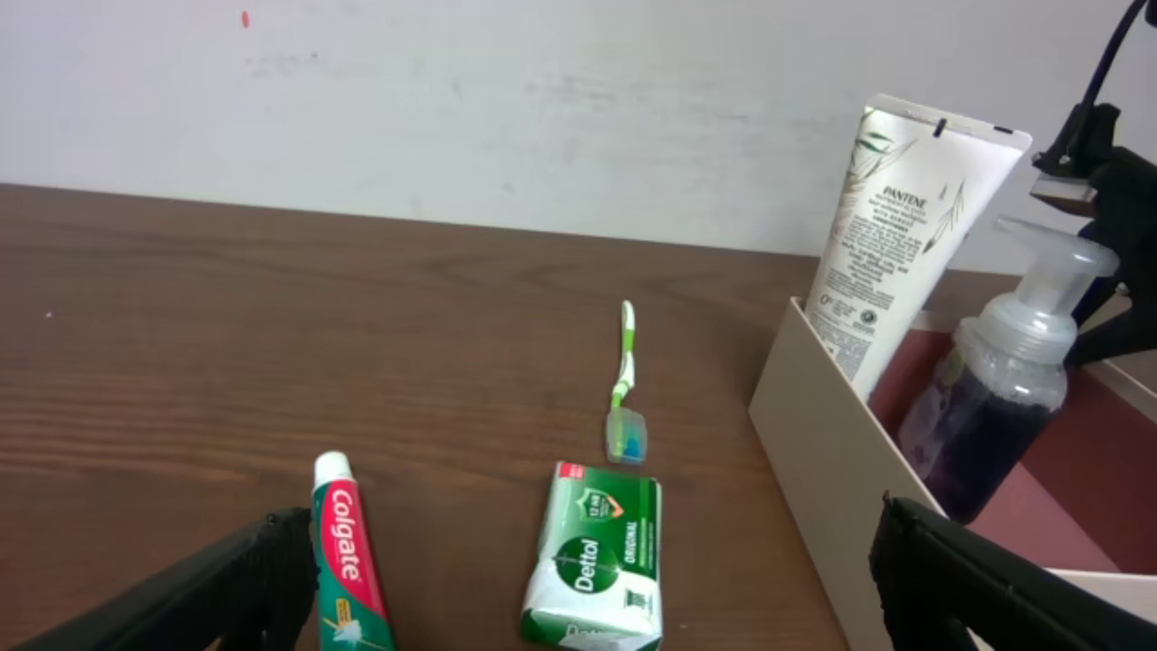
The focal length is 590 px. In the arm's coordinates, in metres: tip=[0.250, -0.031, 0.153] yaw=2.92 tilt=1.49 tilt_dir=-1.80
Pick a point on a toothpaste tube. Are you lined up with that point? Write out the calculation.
Toothpaste tube: at (351, 604)
Going straight down, the gripper lands: below the image
Error right in the image ≈ -0.069 m
Error up in the image ≈ 0.078 m
Image right, in the arm's axes = (cos(yaw), sin(yaw)) = (cos(2.92), sin(2.92)) = (-0.976, 0.220)
Image up, in the arm's axes = (-sin(yaw), cos(yaw)) = (-0.220, -0.976)
Move = error right · image right + error up · image up = -0.069 · (-0.976, 0.220) + 0.078 · (-0.220, -0.976) = (0.050, -0.091) m
Target = tip + move = (0.250, -0.031) + (0.050, -0.091) = (0.300, -0.122) m
Distance to move = √(0.050² + (-0.091)²) = 0.104 m
Lined up (within 0.02 m)? 0.104 ≥ 0.02, so no
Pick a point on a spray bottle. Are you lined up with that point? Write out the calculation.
Spray bottle: at (989, 404)
Going straight down, the gripper lands: below the image
Error right in the image ≈ 0.223 m
Error up in the image ≈ 0.173 m
Image right, in the arm's axes = (cos(yaw), sin(yaw)) = (cos(2.92), sin(2.92)) = (-0.976, 0.220)
Image up, in the arm's axes = (-sin(yaw), cos(yaw)) = (-0.220, -0.976)
Move = error right · image right + error up · image up = 0.223 · (-0.976, 0.220) + 0.173 · (-0.220, -0.976) = (-0.256, -0.120) m
Target = tip + move = (0.250, -0.031) + (-0.256, -0.120) = (-0.006, -0.151) m
Distance to move = √((-0.256)² + (-0.120)²) = 0.283 m
Lined up (within 0.02 m)? 0.283 ≥ 0.02, so no
